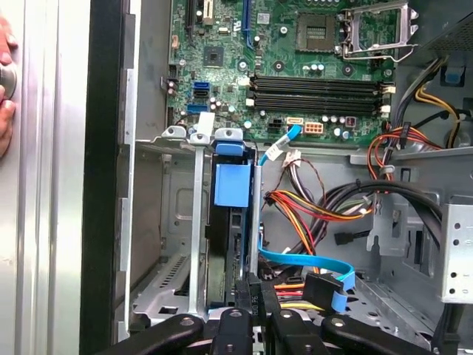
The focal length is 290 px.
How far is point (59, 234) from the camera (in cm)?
34.8
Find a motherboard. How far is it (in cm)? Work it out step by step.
Pixel: (268, 64)
Edges: (168, 72), (394, 72)
Apparent size = 394 - 168 = 226 px
Actual size: about 24.6 cm
Distance from the camera = focal length * actual size / apparent size = 290 * 24.6 / 226 = 31.6 cm
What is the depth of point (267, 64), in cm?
32.0
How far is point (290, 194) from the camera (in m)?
0.285
